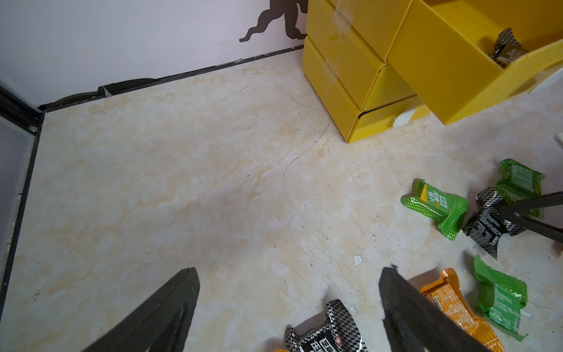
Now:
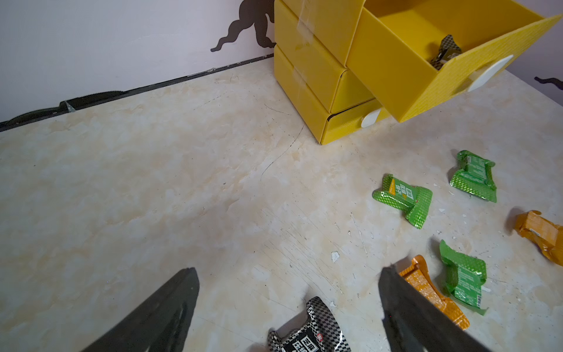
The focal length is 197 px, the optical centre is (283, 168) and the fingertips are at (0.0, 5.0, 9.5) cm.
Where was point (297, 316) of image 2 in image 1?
[316, 316]
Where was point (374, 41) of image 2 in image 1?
[424, 33]
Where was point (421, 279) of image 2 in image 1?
[451, 294]
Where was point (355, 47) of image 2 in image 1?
[399, 40]
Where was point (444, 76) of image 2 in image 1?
[509, 75]
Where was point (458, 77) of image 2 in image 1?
[523, 77]
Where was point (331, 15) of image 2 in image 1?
[374, 4]
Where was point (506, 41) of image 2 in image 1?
out of view
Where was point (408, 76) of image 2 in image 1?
[465, 73]
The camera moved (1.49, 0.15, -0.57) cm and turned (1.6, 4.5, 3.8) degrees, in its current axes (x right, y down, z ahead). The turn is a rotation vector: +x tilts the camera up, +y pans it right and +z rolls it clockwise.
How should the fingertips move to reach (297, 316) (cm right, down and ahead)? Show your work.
Match in image 1: (316, 316)
Lens distortion: small, but non-square pixels can throw off triangulation
Estimated depth ≈ 24.5 cm
Right of the camera ≈ 1.8 cm
Down from the camera ≈ 17.3 cm
Offset = (right, down, depth) − fingertips = (1.8, 17.3, 24.5) − (0.0, 5.0, 9.5) = (1.8, 12.3, 15.0) cm
Between the fingers? no
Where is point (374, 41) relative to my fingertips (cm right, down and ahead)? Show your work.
Match in image 1: (424, 33)
Lens distortion: small, but non-square pixels can throw off triangulation
Estimated depth ≈ 18.9 cm
Right of the camera ≈ 8.7 cm
Down from the camera ≈ -11.4 cm
Offset = (right, down, depth) − fingertips = (8.7, -11.4, 18.9) − (0.0, 5.0, 9.5) = (8.7, -16.4, 9.4) cm
Between the fingers? no
